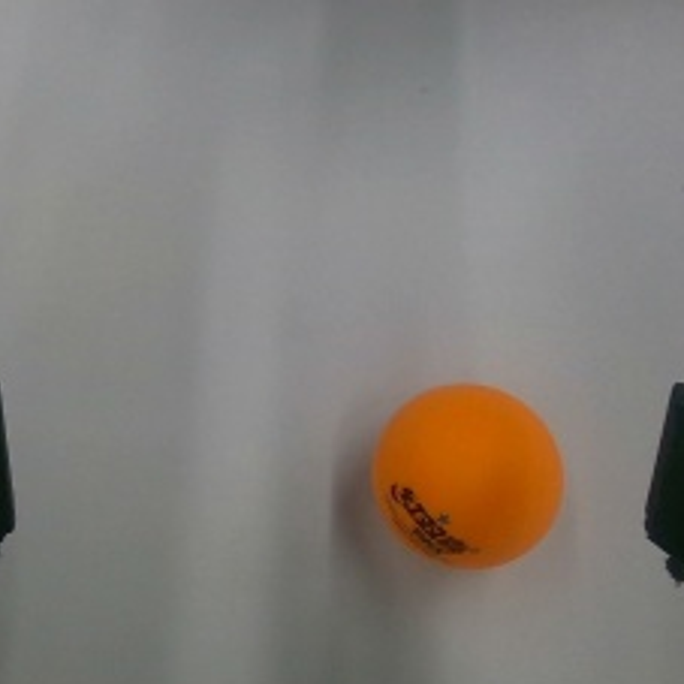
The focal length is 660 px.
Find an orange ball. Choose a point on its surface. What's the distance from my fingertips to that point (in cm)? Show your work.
Where the fingertips would meet: pixel (327, 405), depth: about 11.4 cm
Orange ball: pixel (468, 471), depth: about 13.0 cm
Ahead = object depth - fingertip depth = 13.0 - 11.4 = 1.6 cm
Right of the fingertips: about 2.9 cm
Down from the fingertips: about 1.4 cm
Total distance = sqrt(ahead^2 + right^2 + down^2) = sqrt(1.6^2 + 2.9^2 + 1.4^2) = 3.6 cm
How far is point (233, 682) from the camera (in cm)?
15.9
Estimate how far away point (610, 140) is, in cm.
18.6
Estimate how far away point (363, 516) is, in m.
0.167
